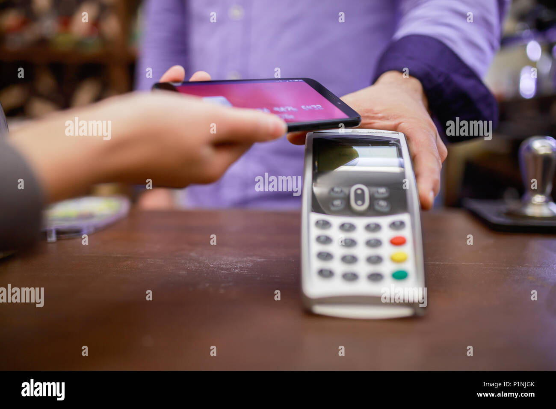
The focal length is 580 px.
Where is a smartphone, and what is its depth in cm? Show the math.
Pixel: (276, 99)
Edge pixels: (155, 84), (359, 116)
Apparent size = √((359 - 155)² + (116 - 84)²) = 206 px
Physical size ≈ 13.9 cm
Depth = focal length × physical size / apparent size = 580 × 13.9 / 206 = 39.1 cm
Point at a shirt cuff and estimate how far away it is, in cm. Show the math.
Pixel: (441, 80)
Edge pixels: (391, 42), (496, 125)
Apparent size = √((496 - 391)² + (125 - 42)²) = 134 px
Physical size ≈ 10.9 cm
Depth = focal length × physical size / apparent size = 580 × 10.9 / 134 = 47.2 cm
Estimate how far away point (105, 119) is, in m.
0.30
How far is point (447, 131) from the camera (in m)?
0.49
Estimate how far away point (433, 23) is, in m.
0.49
